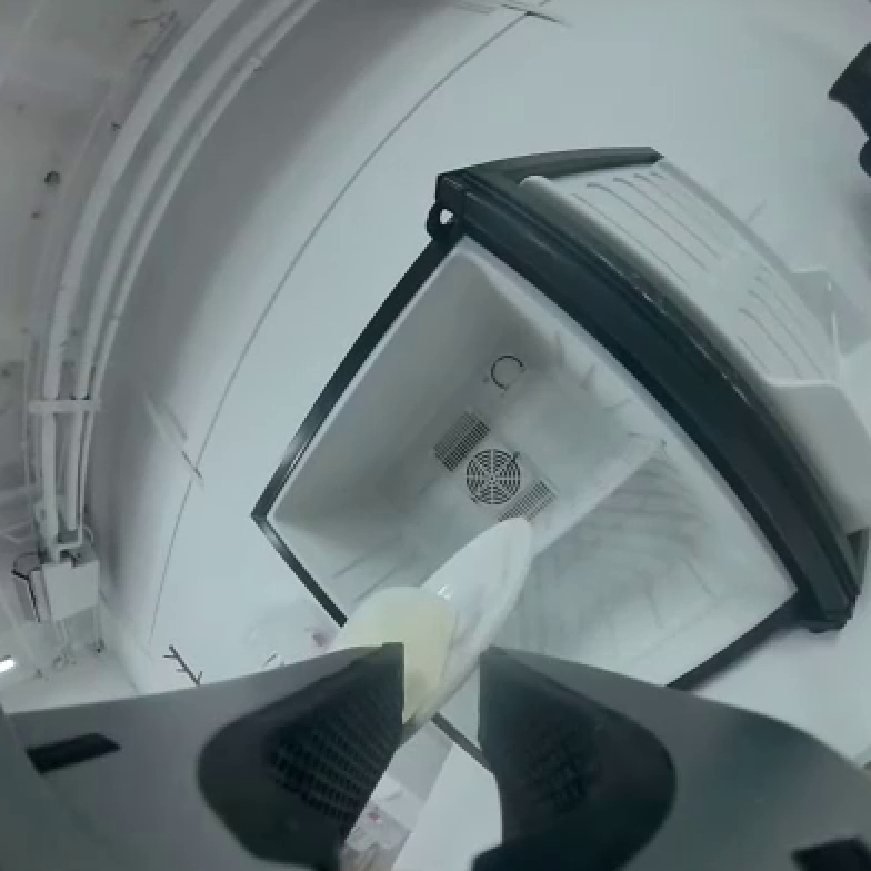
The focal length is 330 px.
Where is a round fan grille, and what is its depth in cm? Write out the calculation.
Position in the image: (494, 476)
Endpoints: (465, 475), (521, 475)
Apparent span = 521 - 465 = 56 px
Actual span ~ 8.0 cm
Distance from the camera = focal length * actual span / apparent span = 330 * 8.0 / 56 = 47.1 cm
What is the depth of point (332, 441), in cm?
34.7
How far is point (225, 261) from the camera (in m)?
1.204
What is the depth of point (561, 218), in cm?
18.2
